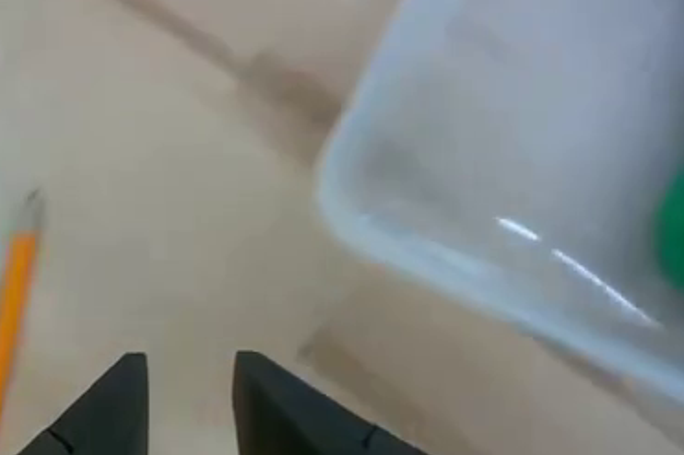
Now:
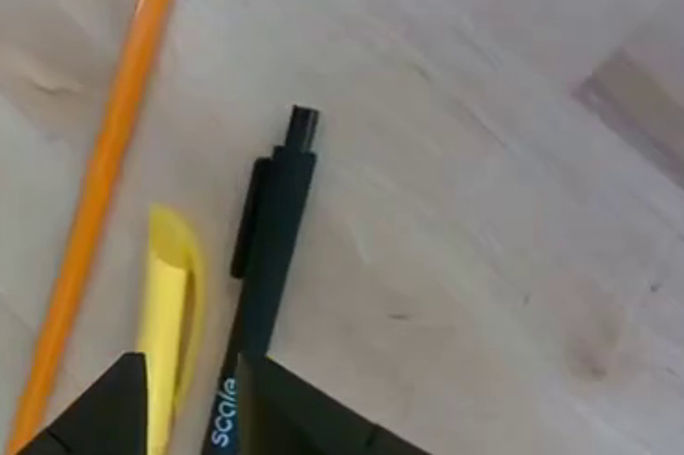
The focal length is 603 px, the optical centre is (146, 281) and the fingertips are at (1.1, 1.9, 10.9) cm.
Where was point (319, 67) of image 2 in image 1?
[134, 326]
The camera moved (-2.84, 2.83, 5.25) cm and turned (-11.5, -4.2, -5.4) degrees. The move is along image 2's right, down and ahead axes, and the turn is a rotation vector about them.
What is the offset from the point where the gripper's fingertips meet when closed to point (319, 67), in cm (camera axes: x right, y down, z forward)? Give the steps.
In image 1: (134, 326)
Lens distortion: small
With the camera's turn undone = (134, 326) rotated by (11.5, 4.2, 5.4) degrees = (180, 205)
Disparity in x = 180 - 319 = -139 px
Pixels from centre = 180 - 146 = 34 px
Depth = (focal length * move right - pixels from centre * move ahead) / disparity = (603 * (-2.84) - 34 * 5.25) / (-139) = (-1712.52 - 178.5) / (-139) = -1891.02 / (-139) = 13.6 cm
Right of the camera = (x - centre x) * depth / focal length = (319 - 146) * 13.6 / 603 = 3.9 cm
Down from the camera = (y - centre y) * depth / focal length = (67 - 281) * 13.6 / 603 = -4.8 cm
From the fingertips = (right, down, depth) - fingertips = (3.9, -4.8, 13.6) - (1.1, 1.9, 10.9) = (2.8, -6.7, 2.7) cm
Would closing now pinch that exact spot? no
